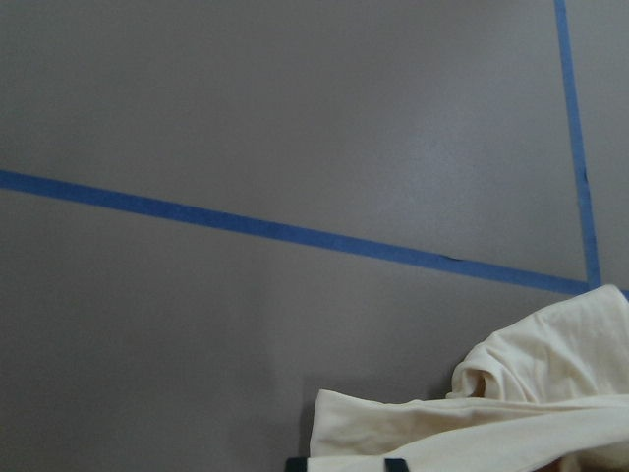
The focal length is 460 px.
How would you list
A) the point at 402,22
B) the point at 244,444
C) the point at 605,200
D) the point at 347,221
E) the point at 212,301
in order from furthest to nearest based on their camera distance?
1. the point at 402,22
2. the point at 605,200
3. the point at 347,221
4. the point at 212,301
5. the point at 244,444

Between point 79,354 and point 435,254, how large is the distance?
197 millimetres

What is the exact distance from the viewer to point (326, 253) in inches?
10.19

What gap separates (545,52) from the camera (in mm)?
350

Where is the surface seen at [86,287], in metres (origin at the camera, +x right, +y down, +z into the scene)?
(-0.114, 0.024, 0.227)

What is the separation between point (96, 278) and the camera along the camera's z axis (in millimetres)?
230

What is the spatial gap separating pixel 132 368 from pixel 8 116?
156 mm

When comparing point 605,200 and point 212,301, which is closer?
point 212,301

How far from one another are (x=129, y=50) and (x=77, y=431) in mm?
216

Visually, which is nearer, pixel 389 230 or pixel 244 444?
pixel 244 444

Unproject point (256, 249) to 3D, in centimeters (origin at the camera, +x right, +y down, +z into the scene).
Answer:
(-3.2, 0.6, 25.1)

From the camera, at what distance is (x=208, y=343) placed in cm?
22.9

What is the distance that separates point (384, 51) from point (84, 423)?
0.287m

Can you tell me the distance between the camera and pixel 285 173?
27.1 cm

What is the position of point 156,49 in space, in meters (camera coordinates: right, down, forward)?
(-0.099, -0.118, 0.284)

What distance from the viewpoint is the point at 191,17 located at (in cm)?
29.8

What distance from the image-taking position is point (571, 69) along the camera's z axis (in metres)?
0.349

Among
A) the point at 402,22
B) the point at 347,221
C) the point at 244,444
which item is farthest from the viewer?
the point at 402,22

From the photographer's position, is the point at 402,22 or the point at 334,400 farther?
the point at 402,22

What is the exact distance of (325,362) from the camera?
0.237 metres

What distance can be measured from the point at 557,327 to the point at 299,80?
21.7 cm

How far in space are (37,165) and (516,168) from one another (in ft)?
0.951

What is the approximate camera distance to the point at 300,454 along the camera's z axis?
0.717ft
